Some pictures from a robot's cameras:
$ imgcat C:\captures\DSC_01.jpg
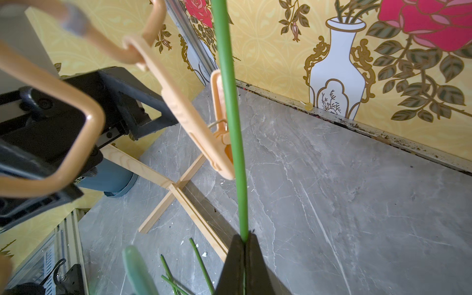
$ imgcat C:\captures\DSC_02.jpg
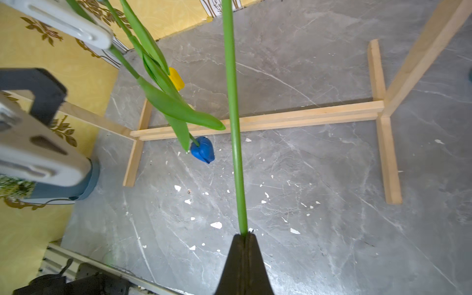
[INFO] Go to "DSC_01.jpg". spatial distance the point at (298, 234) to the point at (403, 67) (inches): 13.4
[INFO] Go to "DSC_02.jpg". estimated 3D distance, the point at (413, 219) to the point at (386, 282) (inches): 3.6
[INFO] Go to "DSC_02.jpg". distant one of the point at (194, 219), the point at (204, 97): point at (204, 97)
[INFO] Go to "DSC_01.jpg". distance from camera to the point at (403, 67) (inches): 11.3
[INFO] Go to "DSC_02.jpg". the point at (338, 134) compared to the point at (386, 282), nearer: point at (386, 282)
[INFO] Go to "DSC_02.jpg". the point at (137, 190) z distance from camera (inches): 18.1
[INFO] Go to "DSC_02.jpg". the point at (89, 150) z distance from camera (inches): 25.0
